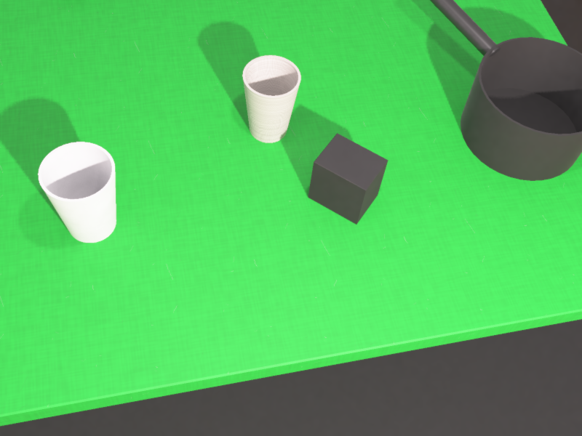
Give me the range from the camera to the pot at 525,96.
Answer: 40.1 inches
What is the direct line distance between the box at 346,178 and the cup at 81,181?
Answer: 12.1 inches
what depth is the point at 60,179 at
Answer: 32.0 inches
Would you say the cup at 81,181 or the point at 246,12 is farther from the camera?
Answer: the point at 246,12
